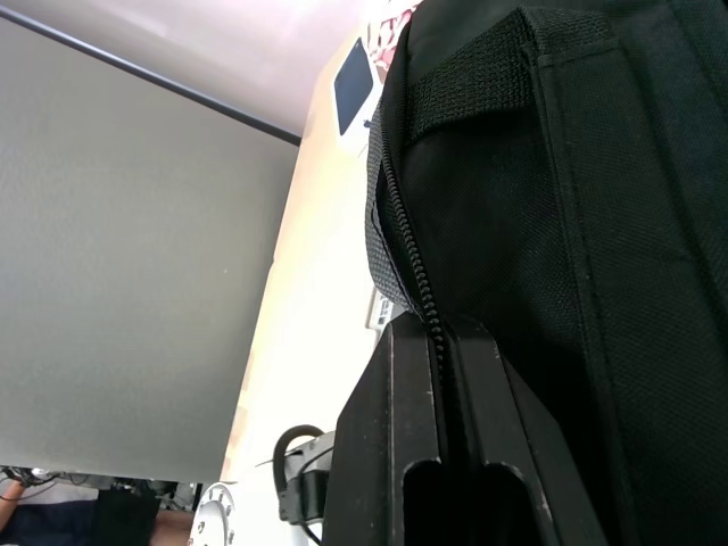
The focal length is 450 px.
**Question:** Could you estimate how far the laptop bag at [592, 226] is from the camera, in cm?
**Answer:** 9 cm.

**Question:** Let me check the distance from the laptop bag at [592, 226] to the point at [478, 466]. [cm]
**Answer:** 6 cm.

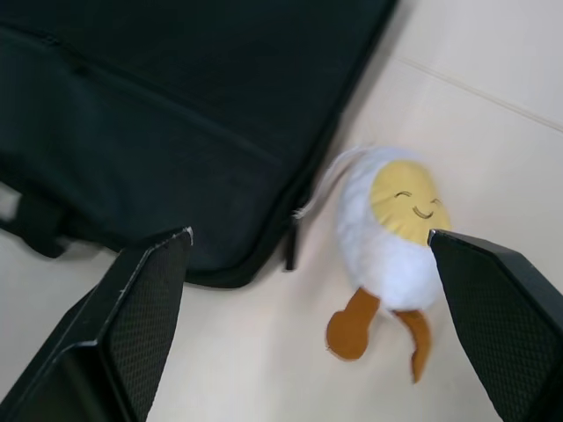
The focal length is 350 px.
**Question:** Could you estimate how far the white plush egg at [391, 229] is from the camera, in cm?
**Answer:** 17 cm.

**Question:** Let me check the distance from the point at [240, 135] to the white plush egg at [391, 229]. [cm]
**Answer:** 10 cm.

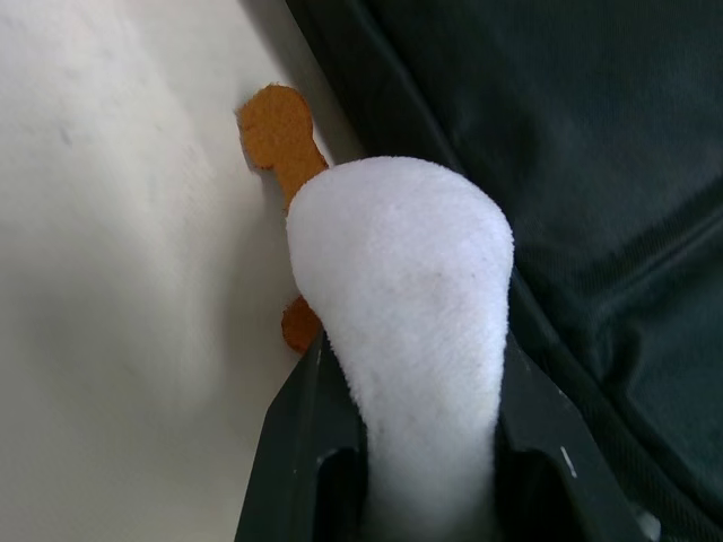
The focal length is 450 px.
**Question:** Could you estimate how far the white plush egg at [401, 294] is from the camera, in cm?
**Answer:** 6 cm.

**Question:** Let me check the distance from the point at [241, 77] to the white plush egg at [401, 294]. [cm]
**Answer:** 9 cm.

